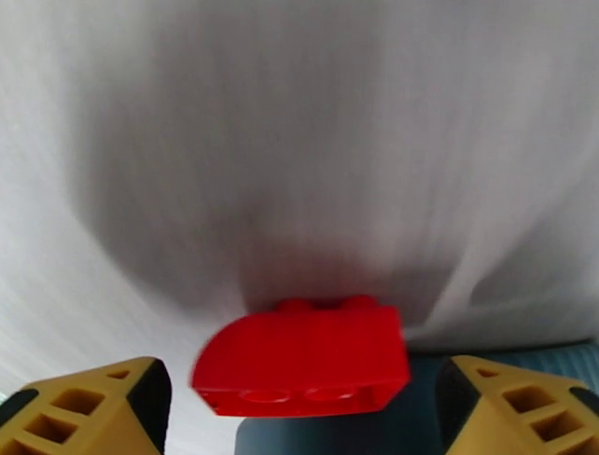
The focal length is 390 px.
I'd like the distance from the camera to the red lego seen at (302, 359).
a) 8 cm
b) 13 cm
a
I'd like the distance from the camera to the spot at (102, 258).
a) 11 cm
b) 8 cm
b
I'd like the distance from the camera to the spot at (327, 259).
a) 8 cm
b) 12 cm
a
